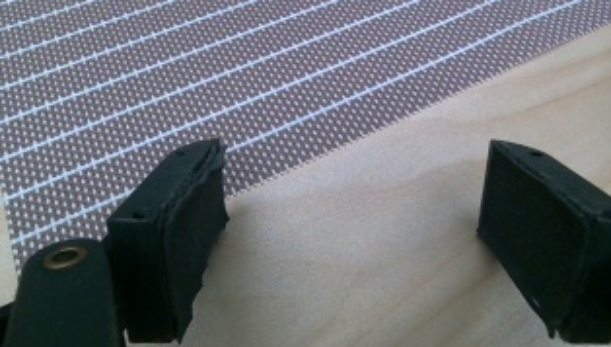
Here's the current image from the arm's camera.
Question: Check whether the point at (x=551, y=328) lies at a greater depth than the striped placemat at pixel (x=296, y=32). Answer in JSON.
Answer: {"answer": false}

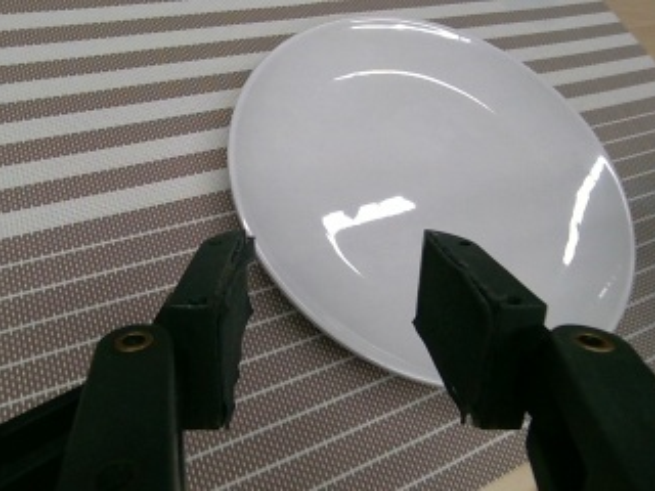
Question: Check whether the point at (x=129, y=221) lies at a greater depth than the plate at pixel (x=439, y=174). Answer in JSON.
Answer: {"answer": false}

